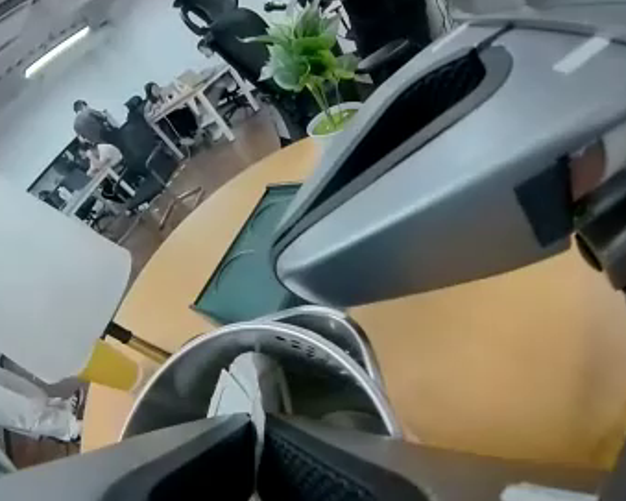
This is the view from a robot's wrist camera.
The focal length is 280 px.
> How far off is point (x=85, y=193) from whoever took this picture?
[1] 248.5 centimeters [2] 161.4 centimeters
[1] 248.5 centimeters
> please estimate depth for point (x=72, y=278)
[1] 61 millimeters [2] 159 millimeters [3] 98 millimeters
[2] 159 millimeters
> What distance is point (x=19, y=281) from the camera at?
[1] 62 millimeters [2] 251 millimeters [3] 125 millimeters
[3] 125 millimeters
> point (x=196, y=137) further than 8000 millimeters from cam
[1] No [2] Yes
[1] No
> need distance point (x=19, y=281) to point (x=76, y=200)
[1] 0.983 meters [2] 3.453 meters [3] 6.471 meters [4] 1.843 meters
[2] 3.453 meters
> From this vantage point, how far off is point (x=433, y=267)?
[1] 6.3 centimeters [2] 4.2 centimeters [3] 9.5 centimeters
[1] 6.3 centimeters
